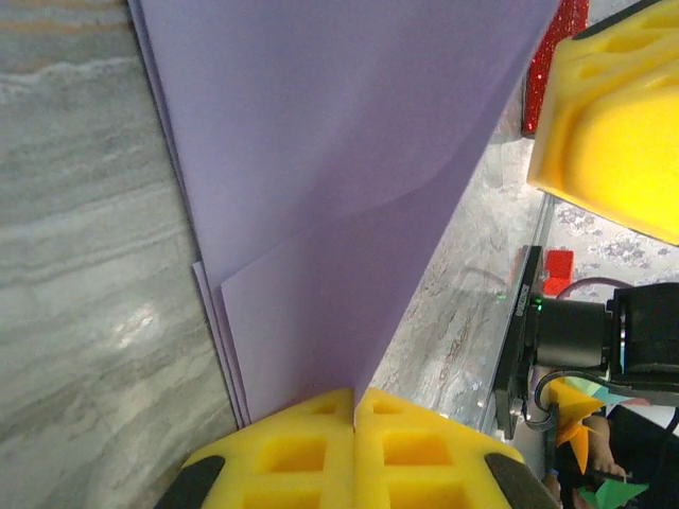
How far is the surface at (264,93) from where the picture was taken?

It's 7.2 cm away.

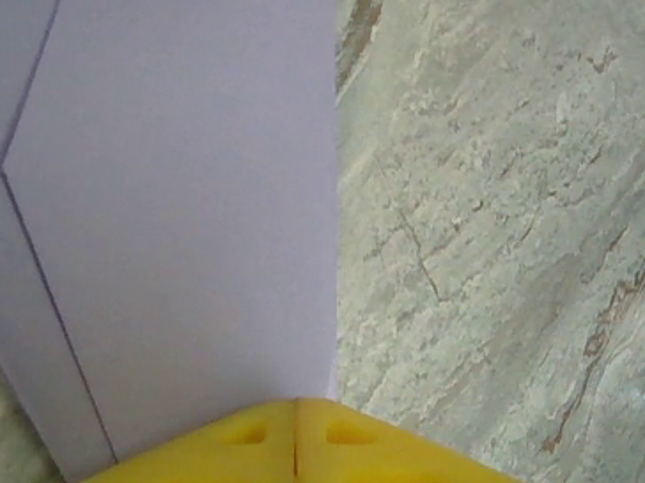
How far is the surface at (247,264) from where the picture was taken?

It's 8.6 cm away.

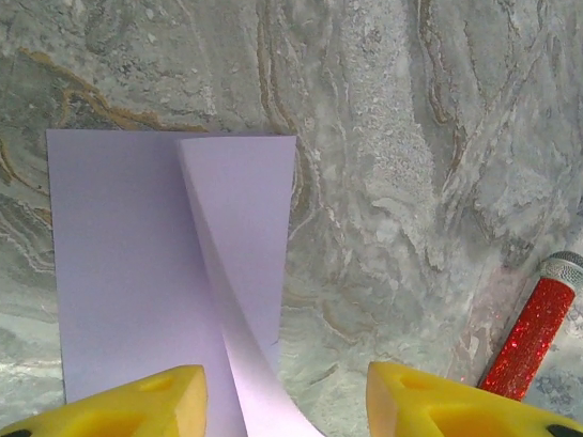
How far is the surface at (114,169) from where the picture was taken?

It's 13.3 cm away.

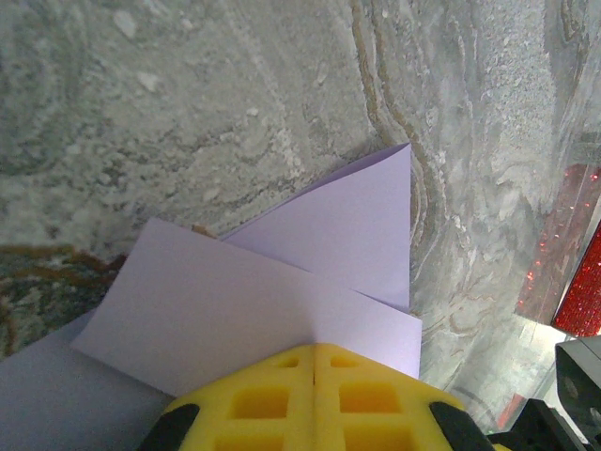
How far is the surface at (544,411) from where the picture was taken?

It's 20.8 cm away.

